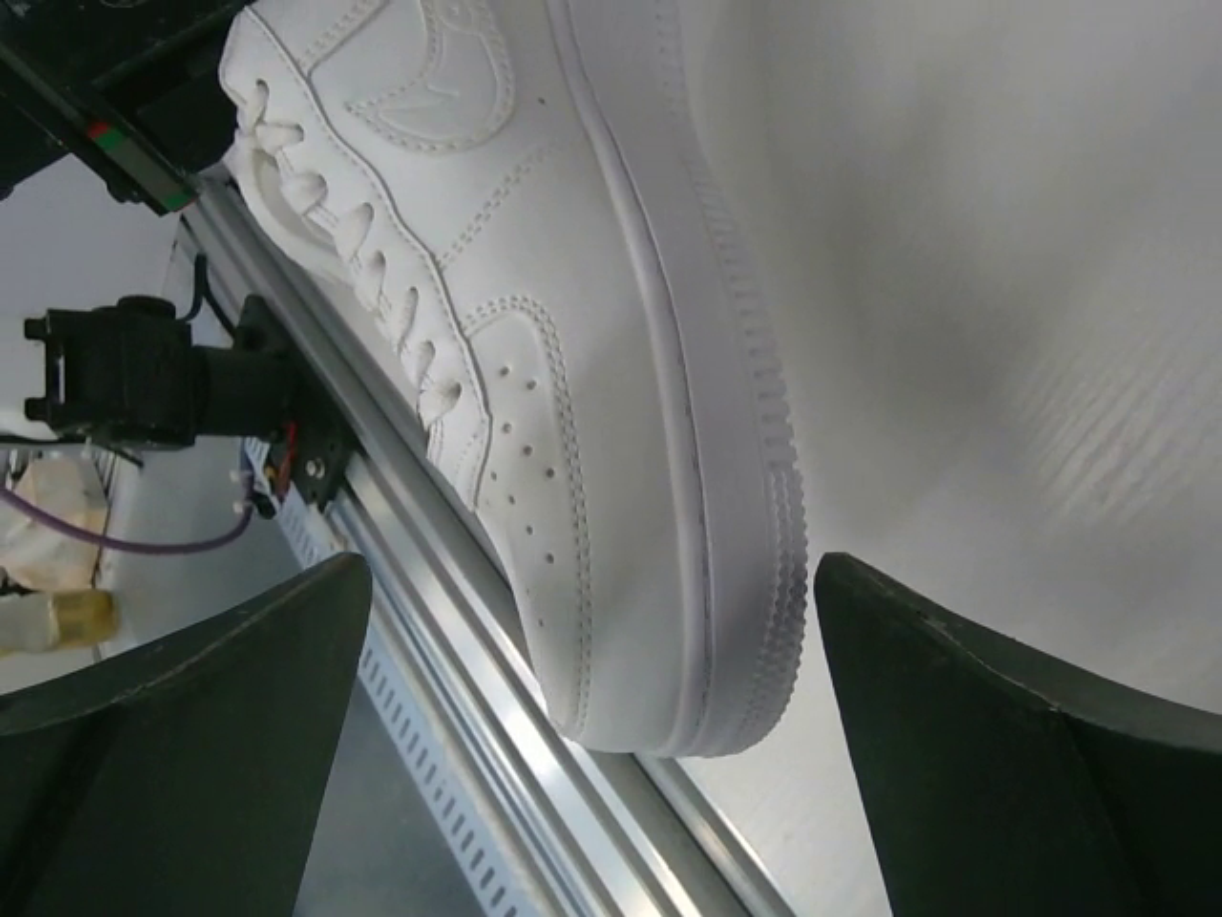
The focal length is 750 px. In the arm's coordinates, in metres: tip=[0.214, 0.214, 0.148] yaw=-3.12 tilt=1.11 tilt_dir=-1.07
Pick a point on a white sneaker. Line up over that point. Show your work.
White sneaker: at (482, 163)
Spot straight below the gripper: (592, 566)
Gap right in the image ≈ -0.008 m
Gap up in the image ≈ 0.077 m
Image right, in the arm's axes = (cos(yaw), sin(yaw)) = (cos(-3.12), sin(-3.12)) = (-1.000, -0.022)
Image up, in the arm's axes = (-sin(yaw), cos(yaw)) = (0.022, -1.000)
Move = gap right * image right + gap up * image up = -0.008 * (-1.000, -0.022) + 0.077 * (0.022, -1.000) = (0.010, -0.077) m
Goal = tip + move = (0.214, 0.214) + (0.010, -0.077) = (0.224, 0.137) m
Distance to move = sqrt(0.010^2 + (-0.077)^2) = 0.078 m
Already lined up (within 0.02 m)? 0.078 >= 0.02, so no
